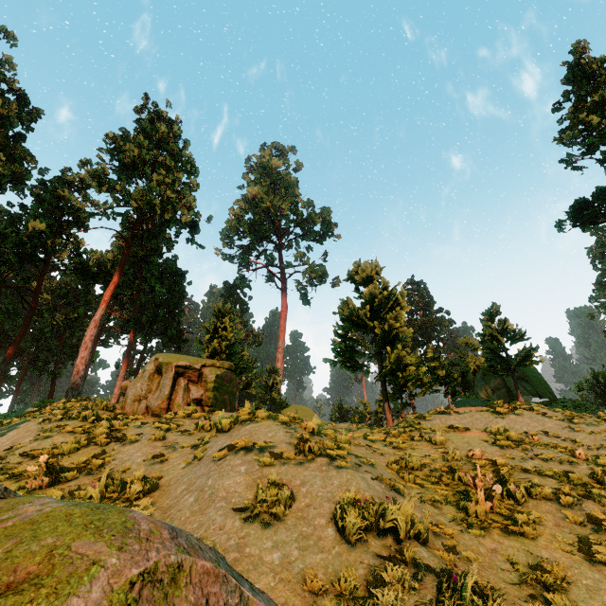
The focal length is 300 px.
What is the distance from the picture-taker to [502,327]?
60.2 ft

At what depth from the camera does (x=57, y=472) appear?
6715 millimetres

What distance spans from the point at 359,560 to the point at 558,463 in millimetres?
7716

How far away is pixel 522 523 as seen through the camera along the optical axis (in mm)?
5465

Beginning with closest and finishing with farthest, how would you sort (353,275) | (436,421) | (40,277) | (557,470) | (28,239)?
1. (557,470)
2. (436,421)
3. (353,275)
4. (28,239)
5. (40,277)

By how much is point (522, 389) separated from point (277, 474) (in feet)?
83.5

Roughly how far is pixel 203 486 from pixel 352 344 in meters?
13.1

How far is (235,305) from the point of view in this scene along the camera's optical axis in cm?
5691

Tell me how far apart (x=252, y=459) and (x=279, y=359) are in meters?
43.0

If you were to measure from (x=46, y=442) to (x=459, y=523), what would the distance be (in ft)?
35.5

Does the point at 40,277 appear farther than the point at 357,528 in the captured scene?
Yes

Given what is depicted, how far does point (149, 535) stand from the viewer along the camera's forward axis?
5.77 ft

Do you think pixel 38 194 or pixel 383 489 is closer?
pixel 383 489

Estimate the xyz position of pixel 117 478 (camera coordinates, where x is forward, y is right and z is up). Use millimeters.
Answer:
(6898, -4215, -3999)

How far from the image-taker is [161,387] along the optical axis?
39.3 ft

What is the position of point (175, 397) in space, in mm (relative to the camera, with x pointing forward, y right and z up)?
(12000, -5044, -3731)

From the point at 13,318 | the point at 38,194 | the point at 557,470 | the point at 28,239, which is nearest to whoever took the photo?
the point at 557,470

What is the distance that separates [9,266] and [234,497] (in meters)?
39.8

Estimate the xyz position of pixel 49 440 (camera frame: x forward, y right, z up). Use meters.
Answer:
(8.92, -7.46, -4.06)

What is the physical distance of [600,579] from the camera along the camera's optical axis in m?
4.46

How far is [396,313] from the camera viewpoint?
16953 mm

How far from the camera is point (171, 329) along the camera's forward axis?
3806cm

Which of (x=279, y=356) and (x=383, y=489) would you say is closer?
(x=383, y=489)
